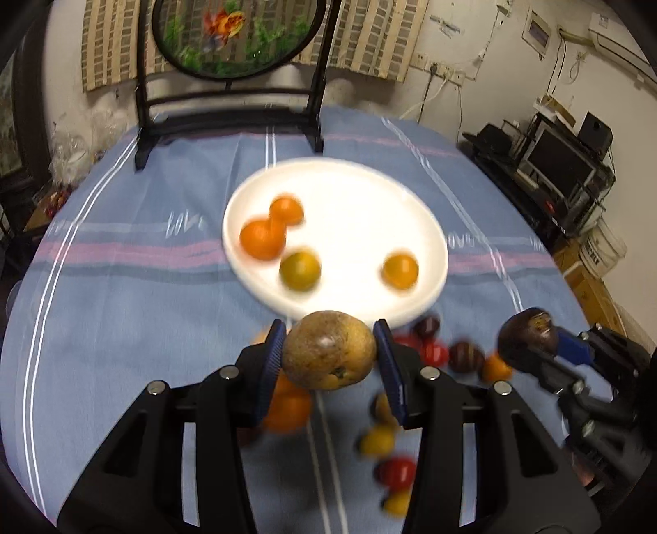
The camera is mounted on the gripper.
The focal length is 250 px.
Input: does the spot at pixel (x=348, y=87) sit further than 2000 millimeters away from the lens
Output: no
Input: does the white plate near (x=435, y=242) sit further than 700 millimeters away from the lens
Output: no
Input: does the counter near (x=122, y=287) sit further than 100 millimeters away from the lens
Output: yes
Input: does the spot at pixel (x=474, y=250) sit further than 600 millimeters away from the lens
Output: no
